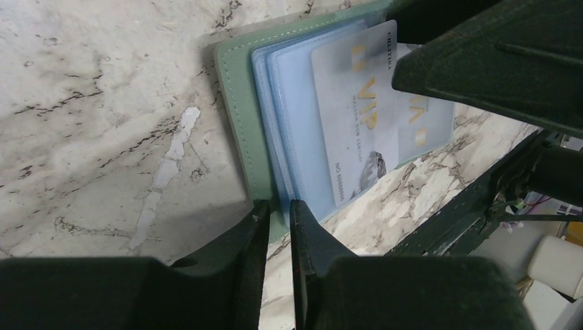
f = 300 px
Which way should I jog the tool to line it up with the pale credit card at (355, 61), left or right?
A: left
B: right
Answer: B
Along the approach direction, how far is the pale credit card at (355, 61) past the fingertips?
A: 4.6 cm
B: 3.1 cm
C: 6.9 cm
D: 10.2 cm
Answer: A
